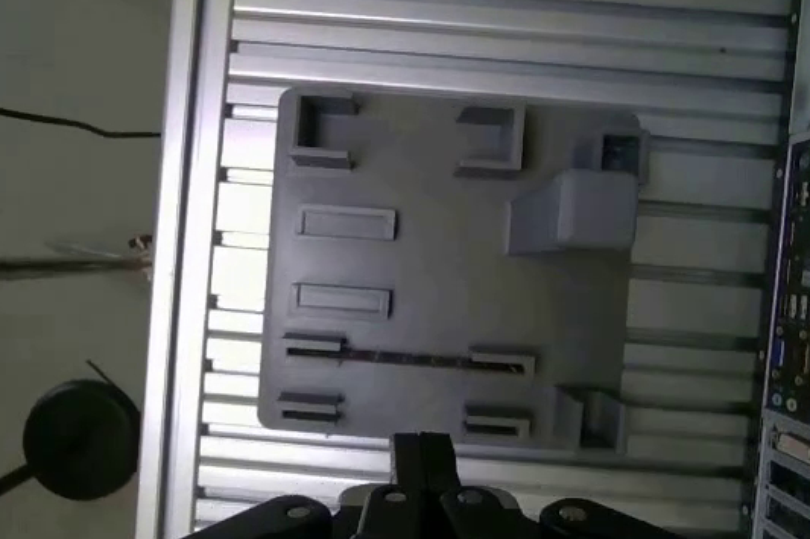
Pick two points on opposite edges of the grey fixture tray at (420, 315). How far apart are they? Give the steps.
Real size ~ 21.4 cm
Edge pixels: (271, 256), (627, 282)
Size in pixels = sqrt((627 - 271)**2 + (282 - 256)**2) = 357 px
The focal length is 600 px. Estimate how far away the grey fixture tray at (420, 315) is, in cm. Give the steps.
Distance = focal length * real size / size in pixels = 600 * 21.4 / 357 = 36.0 cm
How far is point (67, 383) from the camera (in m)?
1.18
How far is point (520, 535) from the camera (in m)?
0.10
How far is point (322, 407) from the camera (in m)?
0.34
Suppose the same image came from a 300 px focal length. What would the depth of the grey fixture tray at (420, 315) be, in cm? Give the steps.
Distance = focal length * real size / size in pixels = 300 * 21.4 / 357 = 18.0 cm
